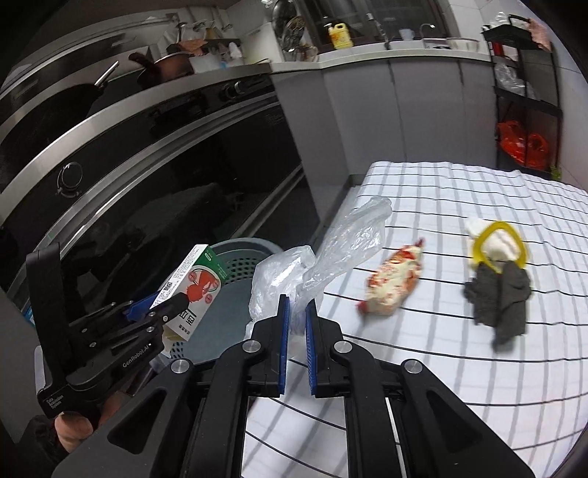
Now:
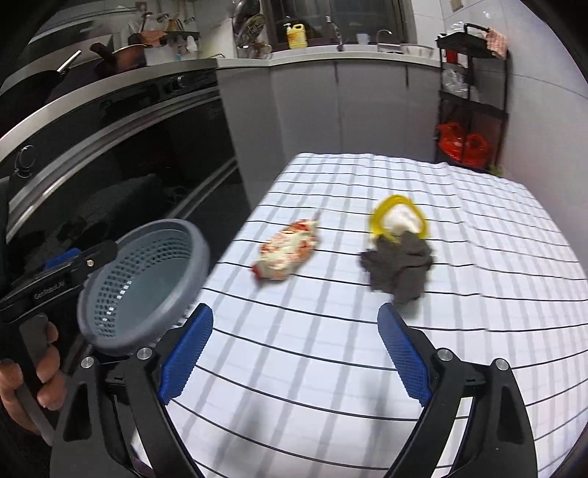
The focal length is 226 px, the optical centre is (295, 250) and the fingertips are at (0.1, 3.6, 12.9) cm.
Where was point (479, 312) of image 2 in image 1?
[562, 341]
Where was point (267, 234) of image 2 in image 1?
[365, 259]
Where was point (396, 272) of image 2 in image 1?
[504, 307]
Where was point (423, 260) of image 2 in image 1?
[525, 293]
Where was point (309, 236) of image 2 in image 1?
[415, 264]
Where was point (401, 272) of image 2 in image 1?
[508, 307]
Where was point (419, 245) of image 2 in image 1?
[522, 277]
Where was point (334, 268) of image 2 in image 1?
[439, 299]
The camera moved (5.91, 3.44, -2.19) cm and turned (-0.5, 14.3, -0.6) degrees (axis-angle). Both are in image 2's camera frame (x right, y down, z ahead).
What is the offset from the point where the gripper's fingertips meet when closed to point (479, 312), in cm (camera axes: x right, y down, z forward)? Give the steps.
In image 1: (562, 341)
Lens distortion: too large to triangulate
Depth: about 18.8 cm
Right of the camera: about 21.1 cm
Down from the camera: about 7.1 cm
Offset = (right, down, depth) - fingertips = (21.1, 7.1, 18.8) - (0.1, 3.6, 12.9) = (21.0, 3.5, 5.9) cm
If I closed now, would that point be between the fingertips? no
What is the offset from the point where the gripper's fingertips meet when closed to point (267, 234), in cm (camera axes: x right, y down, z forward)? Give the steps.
In image 1: (365, 259)
Lens distortion: small
Corrected for the turn = (365, 259) rotated by (0.5, -14.3, 0.6) degrees = (306, 257)
Shift in x = 306 - 267 = 39 px
Pixels from centre = 306 - 295 = 11 px
Depth = (focal length * move right - pixels from centre * move ahead) / shift = (226 * 5.91 - 11 * (-2.19)) / 39 = (1335.66 - (-24.09)) / 39 = 1359.75 / 39 = 34.9 cm
Right of the camera = (x - centre x) * depth / focal length = (267 - 295) * 34.9 / 226 = -4.3 cm
Down from the camera = (y - centre y) * depth / focal length = (234 - 250) * 34.9 / 226 = -2.5 cm
Offset = (right, down, depth) - fingertips = (-4.3, -2.5, 34.9) - (0.1, 3.6, 12.9) = (-4.4, -6.1, 22.0) cm
If I closed now, would that point be between the fingertips? no
